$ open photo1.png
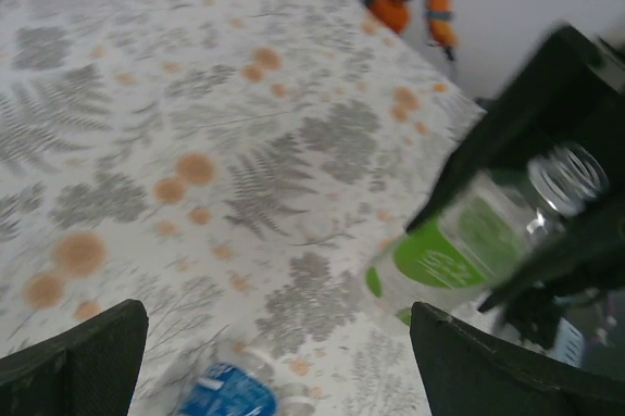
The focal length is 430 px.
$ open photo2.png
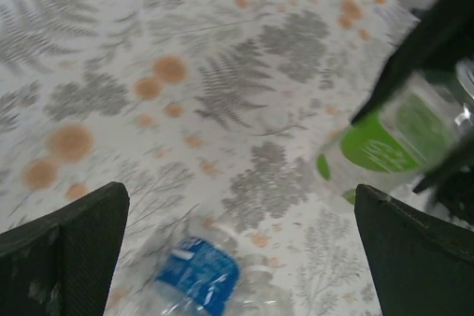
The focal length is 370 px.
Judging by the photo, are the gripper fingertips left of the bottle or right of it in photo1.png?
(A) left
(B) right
(A) left
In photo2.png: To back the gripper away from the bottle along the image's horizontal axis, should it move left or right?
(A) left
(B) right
(A) left
